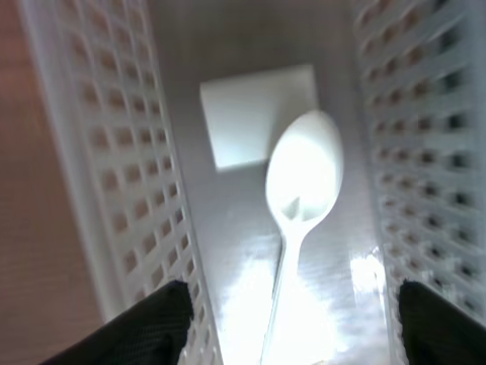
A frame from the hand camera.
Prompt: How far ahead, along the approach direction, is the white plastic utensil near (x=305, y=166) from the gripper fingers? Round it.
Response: Around 0.09 metres.

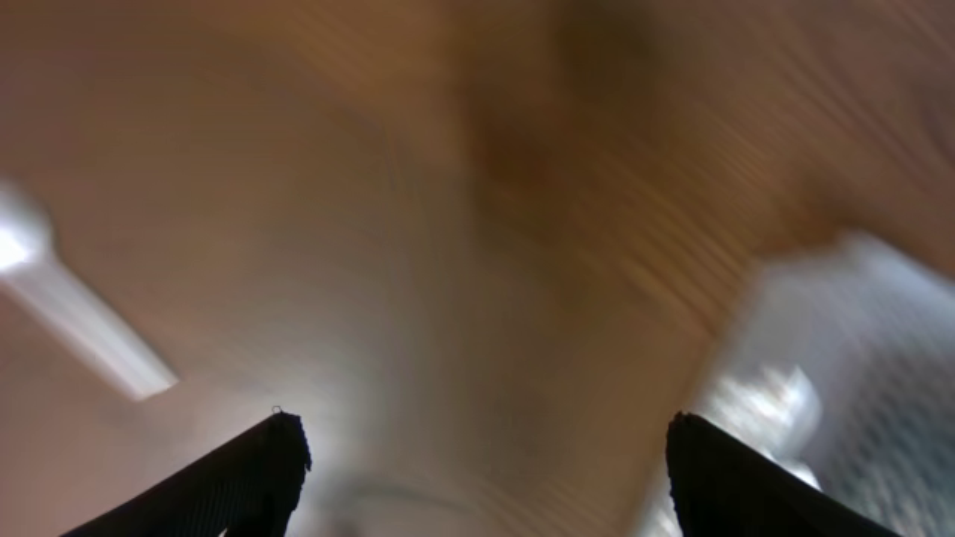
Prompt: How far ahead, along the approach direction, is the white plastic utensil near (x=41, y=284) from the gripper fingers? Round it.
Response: Around 0.18 metres.

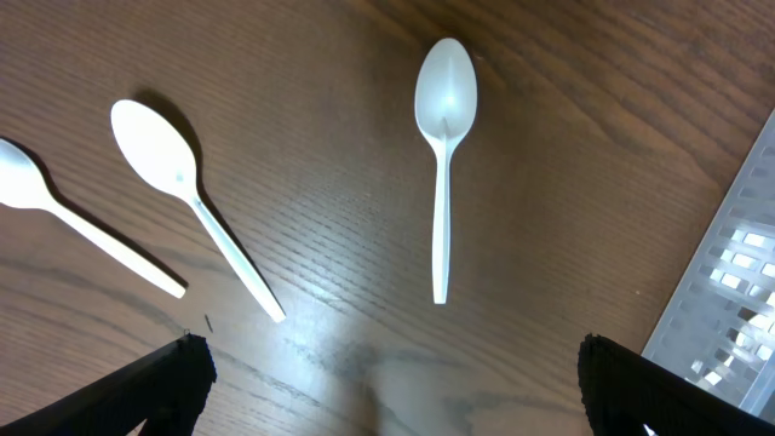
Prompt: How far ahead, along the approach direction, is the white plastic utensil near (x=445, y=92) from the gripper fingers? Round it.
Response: Around 0.17 metres.

